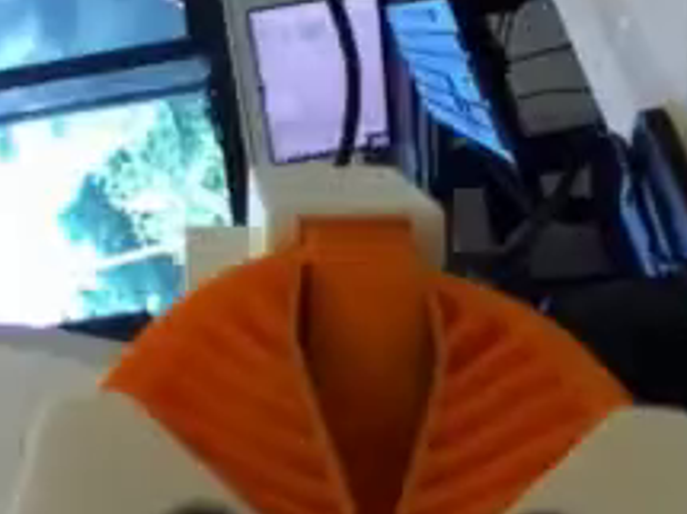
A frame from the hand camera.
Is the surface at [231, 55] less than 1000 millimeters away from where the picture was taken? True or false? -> false
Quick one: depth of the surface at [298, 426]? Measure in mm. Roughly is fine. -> 133
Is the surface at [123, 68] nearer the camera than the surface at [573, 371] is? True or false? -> false
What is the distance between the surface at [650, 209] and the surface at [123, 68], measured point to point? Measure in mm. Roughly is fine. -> 3127
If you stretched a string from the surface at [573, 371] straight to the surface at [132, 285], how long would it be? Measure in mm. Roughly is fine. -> 3209
